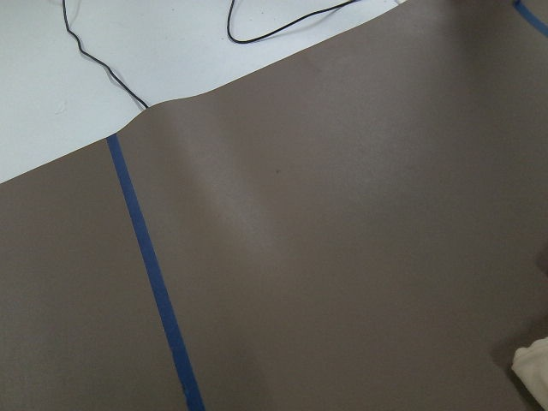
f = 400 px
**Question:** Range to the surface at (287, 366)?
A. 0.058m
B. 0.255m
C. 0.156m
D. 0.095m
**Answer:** B

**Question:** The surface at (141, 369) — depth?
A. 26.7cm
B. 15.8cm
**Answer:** A

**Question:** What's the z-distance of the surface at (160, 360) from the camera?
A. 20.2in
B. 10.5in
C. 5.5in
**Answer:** B

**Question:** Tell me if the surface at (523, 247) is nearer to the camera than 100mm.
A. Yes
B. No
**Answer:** B

